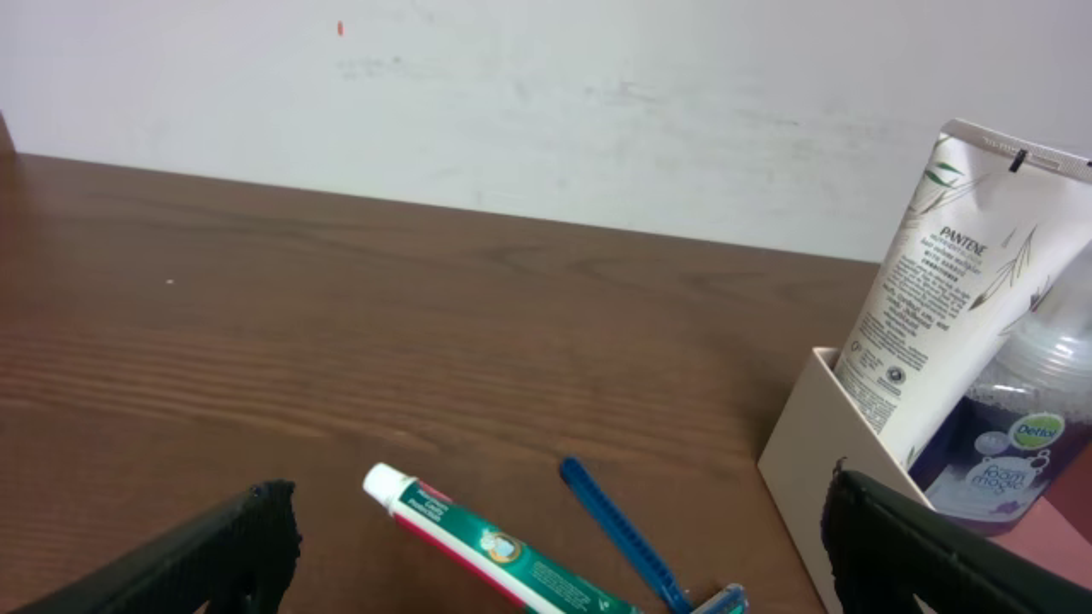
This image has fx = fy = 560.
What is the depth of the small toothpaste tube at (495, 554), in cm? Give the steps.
Physical size ≈ 2.1 cm
Opposite edges: (482, 577), (507, 535)
Size in pixels = √((507 - 482)² + (577 - 535)²) = 49 px
Depth = focal length · physical size / size in pixels = 560 · 2.1 / 49 = 24.0 cm
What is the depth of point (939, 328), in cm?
22.8
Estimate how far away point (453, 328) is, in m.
0.43
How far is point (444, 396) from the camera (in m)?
0.36
